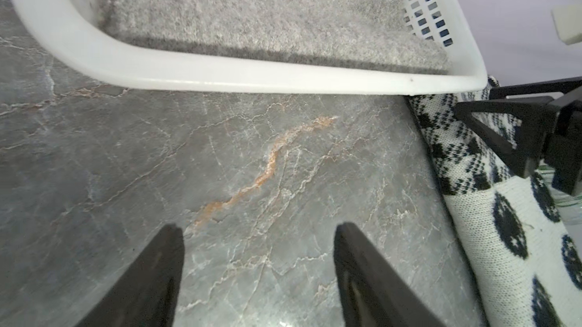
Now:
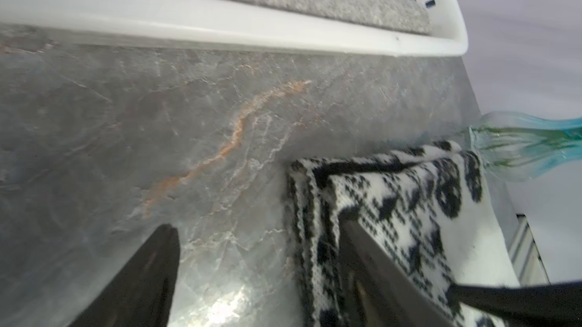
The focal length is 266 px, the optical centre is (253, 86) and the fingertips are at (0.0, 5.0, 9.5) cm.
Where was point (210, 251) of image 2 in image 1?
[248, 272]
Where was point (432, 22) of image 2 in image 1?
[450, 60]
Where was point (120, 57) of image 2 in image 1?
[176, 98]
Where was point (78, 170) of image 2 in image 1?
[144, 192]
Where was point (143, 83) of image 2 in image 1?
[193, 120]
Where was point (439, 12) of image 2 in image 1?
[457, 49]
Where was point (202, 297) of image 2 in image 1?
[242, 315]
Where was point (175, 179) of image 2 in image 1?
[219, 204]
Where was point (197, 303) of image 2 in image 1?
[237, 320]
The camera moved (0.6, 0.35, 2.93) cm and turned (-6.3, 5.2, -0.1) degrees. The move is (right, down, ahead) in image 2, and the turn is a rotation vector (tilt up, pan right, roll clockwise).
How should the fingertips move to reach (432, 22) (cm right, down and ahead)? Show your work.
In image 1: (450, 60)
Lens distortion: small
Without the rotation = (450, 60) rotated by (6.3, -5.2, 0.1) degrees = (418, 33)
Disparity in x = 418 - 432 = -14 px
Pixels from centre = 418 - 253 = 165 px
Depth = (focal length * move right - pixels from centre * move ahead) / disparity = (266 * 0.6 - 165 * 2.93) / (-14) = (159.6 - 483.45) / (-14) = -323.85 / (-14) = 23.1 cm
Right of the camera ~ 15.6 cm
Down from the camera ~ -5.2 cm
From the fingertips = (right, down, depth) - fingertips = (15.6, -5.2, 23.1) - (0.0, 5.0, 9.5) = (15.6, -10.2, 13.6) cm
Between the fingers? no
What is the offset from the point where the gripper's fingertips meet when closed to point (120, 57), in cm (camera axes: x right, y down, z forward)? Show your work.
In image 1: (176, 98)
Lens distortion: small
Without the rotation = (176, 98) rotated by (6.3, -5.2, 0.1) degrees = (149, 68)
Disparity in x = 149 - 120 = 29 px
Pixels from centre = 149 - 253 = -104 px
Depth = (focal length * move right - pixels from centre * move ahead) / disparity = (266 * 0.6 - (-104) * 2.93) / 29 = (159.6 - (-304.72)) / 29 = 464.32 / 29 = 16.0 cm
Right of the camera = (x - centre x) * depth / focal length = (120 - 253) * 16.0 / 266 = -8.0 cm
Down from the camera = (y - centre y) * depth / focal length = (57 - 86) * 16.0 / 266 = -1.7 cm
From the fingertips = (right, down, depth) - fingertips = (-8.0, -1.7, 16.0) - (0.0, 5.0, 9.5) = (-8.0, -6.7, 6.5) cm
Between the fingers? no
